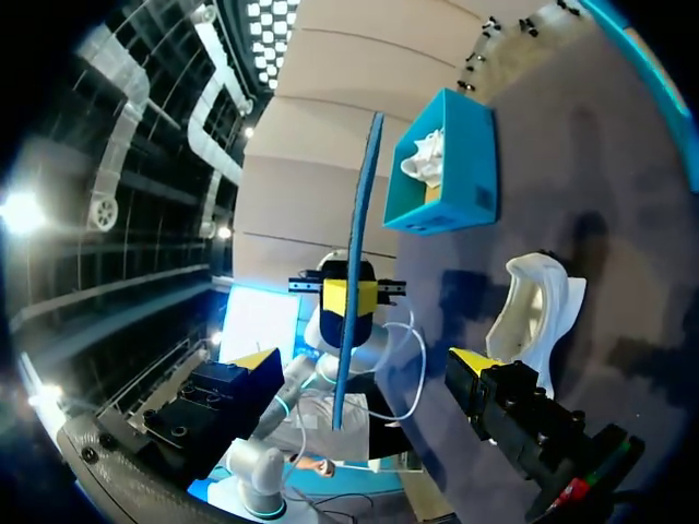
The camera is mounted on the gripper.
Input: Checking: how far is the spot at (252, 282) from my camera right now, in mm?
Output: The depth of the spot at (252, 282) is 1961 mm.
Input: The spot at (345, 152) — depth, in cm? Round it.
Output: The camera is separated from the spot at (345, 152) by 174 cm.
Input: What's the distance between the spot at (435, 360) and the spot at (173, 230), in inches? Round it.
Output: Measured point to point, the spot at (435, 360) and the spot at (173, 230) are 223 in apart.
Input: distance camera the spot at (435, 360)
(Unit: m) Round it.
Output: The z-distance from the camera to the spot at (435, 360) is 0.55 m.
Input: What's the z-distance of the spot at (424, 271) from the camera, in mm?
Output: From where the picture was taken, the spot at (424, 271) is about 713 mm away.
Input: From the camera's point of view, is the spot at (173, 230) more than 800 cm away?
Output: No
